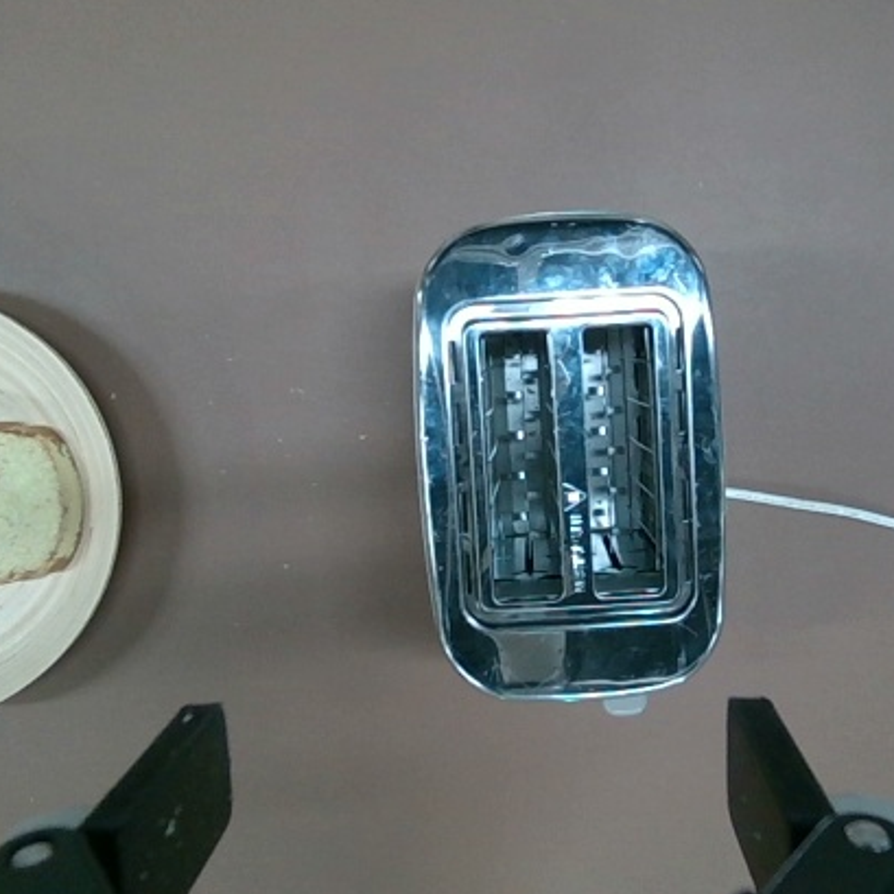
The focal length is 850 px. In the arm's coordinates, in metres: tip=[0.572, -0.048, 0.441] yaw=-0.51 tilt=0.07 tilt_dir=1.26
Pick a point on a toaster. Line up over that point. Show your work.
Toaster: at (569, 457)
Spot straight below the gripper: (518, 480)
Error right in the image ~ 0.028 m
Error up in the image ~ 0.020 m
Image right, in the arm's axes = (cos(yaw), sin(yaw)) = (cos(-0.51), sin(-0.51)) = (0.873, -0.488)
Image up, in the arm's axes = (-sin(yaw), cos(yaw)) = (0.488, 0.873)
Move = error right * image right + error up * image up = 0.028 * (0.873, -0.488) + 0.020 * (0.488, 0.873) = (0.034, 0.004) m
Goal = tip + move = (0.572, -0.048) + (0.034, 0.004) = (0.606, -0.044) m
Distance to move = sqrt(0.034**2 + 0.004**2) = 0.034 m
Lined up before the move (within 0.02 m)? 0.034 >= 0.02, so no
